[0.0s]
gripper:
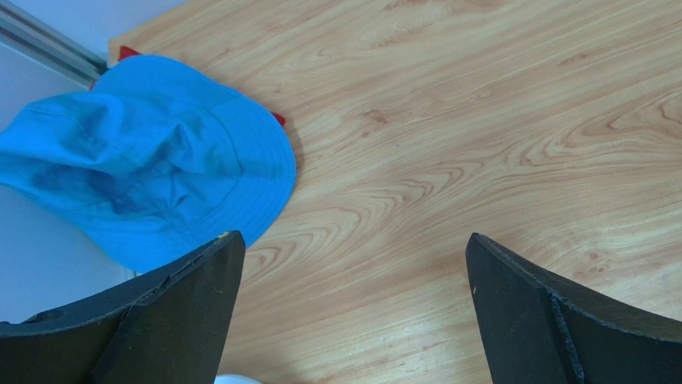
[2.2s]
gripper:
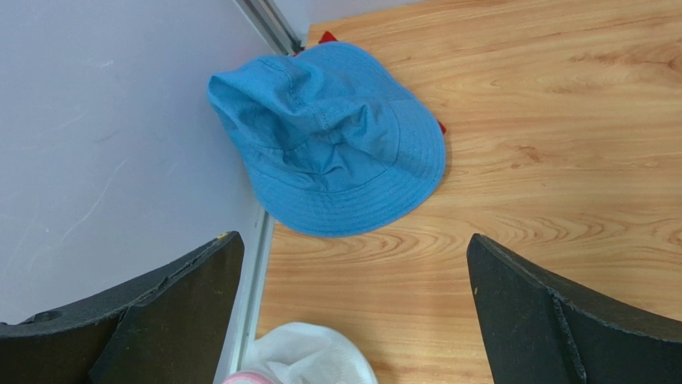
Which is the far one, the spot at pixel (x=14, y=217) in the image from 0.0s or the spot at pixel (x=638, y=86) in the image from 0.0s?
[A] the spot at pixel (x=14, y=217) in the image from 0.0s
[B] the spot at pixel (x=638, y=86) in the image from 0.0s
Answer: [A]
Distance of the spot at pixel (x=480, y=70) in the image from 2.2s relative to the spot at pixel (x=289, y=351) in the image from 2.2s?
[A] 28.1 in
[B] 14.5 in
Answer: [B]
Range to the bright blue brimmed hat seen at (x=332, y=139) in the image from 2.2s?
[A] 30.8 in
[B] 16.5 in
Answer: [B]
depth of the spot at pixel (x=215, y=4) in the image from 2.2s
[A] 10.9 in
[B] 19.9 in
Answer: [B]
